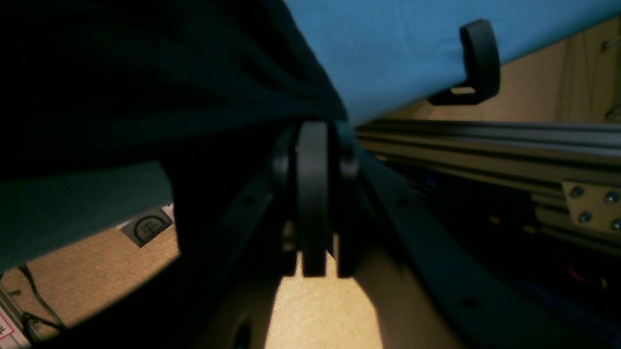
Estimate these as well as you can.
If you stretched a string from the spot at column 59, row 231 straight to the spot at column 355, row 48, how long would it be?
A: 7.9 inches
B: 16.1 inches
A
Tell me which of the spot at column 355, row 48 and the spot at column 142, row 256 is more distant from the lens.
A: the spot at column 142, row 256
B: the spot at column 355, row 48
A
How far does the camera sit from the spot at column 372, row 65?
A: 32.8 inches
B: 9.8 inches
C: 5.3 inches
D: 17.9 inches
B
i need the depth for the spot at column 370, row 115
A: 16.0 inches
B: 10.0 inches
B
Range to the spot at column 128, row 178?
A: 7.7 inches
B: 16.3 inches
A
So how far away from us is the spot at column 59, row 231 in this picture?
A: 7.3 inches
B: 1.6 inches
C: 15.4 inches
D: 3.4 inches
A
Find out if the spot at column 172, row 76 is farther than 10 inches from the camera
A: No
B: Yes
A
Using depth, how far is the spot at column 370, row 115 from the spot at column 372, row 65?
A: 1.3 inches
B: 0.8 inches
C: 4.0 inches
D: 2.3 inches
A
